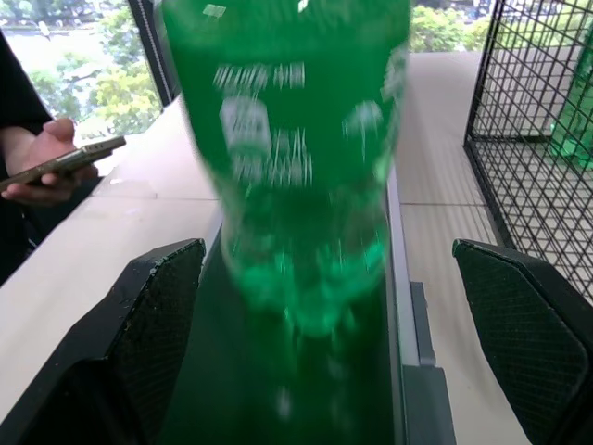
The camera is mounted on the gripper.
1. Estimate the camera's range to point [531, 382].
roughly 67 mm
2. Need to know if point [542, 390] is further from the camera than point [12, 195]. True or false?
false
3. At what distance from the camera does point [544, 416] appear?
roughly 64 mm
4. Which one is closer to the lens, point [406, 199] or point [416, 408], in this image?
point [416, 408]
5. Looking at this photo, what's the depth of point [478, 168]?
roughly 329 mm
